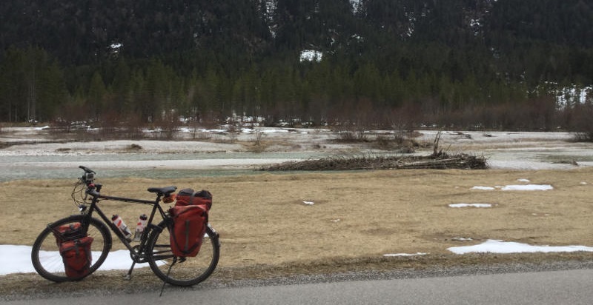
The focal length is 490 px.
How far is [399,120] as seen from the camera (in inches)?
2899

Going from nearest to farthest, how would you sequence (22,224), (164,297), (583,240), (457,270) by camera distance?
(164,297)
(457,270)
(583,240)
(22,224)

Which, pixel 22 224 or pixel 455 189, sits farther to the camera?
pixel 455 189

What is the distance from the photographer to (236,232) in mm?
11109

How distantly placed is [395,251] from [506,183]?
1390 centimetres

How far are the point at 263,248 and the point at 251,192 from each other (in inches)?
373

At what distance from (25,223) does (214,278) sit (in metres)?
7.49

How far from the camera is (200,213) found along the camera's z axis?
256 inches

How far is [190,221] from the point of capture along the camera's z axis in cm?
649

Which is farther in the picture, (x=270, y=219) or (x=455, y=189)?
(x=455, y=189)

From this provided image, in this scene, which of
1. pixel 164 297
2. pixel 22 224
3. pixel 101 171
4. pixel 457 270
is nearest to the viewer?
pixel 164 297

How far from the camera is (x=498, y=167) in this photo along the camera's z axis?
33.3 metres

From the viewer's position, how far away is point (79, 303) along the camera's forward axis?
613 cm

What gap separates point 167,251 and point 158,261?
1.05 feet

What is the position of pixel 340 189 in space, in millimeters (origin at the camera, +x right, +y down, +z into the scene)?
(1751, 1486, 19438)

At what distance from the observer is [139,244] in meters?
6.91

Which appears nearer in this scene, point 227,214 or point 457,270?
point 457,270

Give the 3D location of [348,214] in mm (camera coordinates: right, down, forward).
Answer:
(1451, 1719, 13594)

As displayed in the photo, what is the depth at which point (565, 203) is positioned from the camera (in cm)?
1497

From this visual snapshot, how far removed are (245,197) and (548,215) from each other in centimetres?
959

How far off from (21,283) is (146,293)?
1902 mm

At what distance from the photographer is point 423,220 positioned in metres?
12.4

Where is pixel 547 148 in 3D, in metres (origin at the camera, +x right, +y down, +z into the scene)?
(29.07, -0.47, 56.72)
